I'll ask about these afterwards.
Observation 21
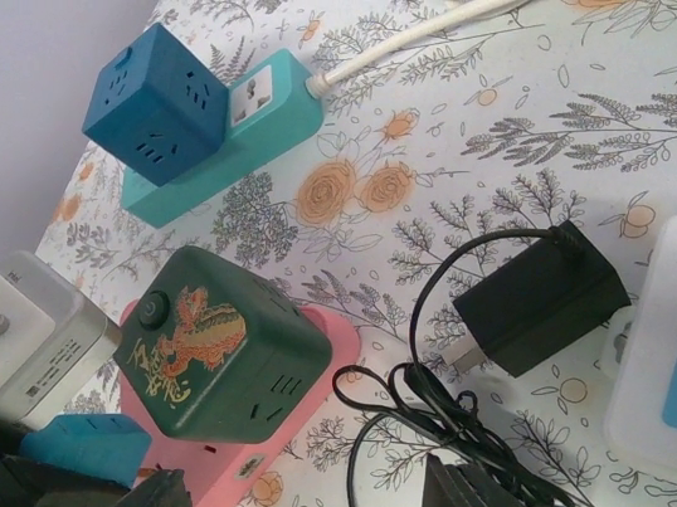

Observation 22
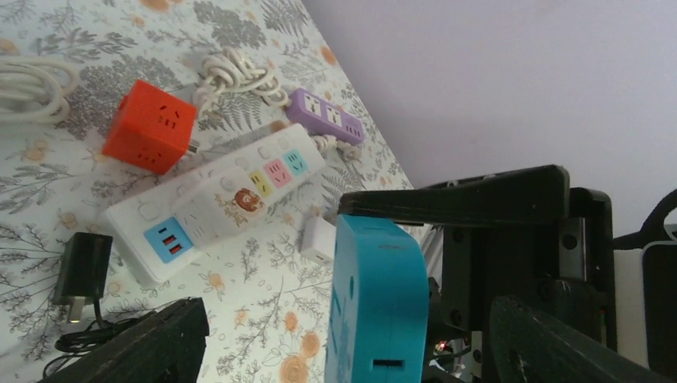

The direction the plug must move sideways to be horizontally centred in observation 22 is right.
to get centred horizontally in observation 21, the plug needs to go right.
